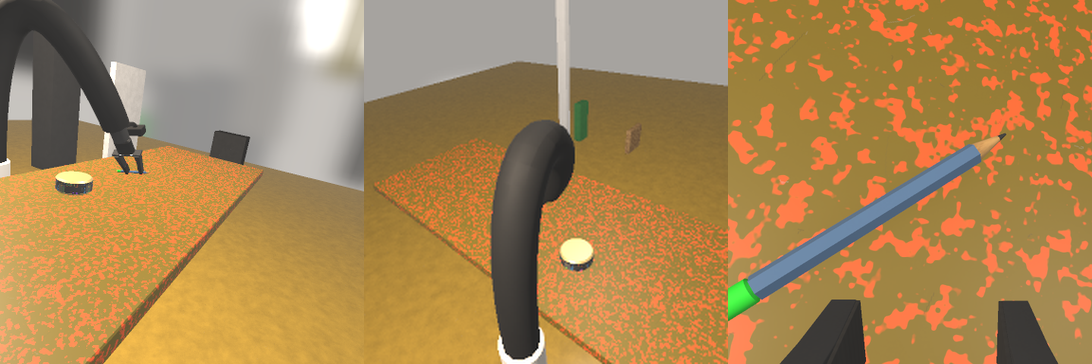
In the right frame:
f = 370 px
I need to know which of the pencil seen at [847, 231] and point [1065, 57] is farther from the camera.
Point [1065, 57]
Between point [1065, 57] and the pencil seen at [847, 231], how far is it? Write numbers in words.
Twelve centimetres
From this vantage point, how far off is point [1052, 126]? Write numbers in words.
Fourteen centimetres
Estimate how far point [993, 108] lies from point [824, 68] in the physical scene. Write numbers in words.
Seven centimetres
